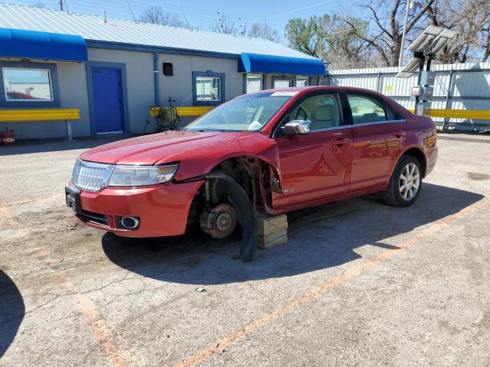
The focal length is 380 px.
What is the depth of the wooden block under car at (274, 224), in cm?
401.2
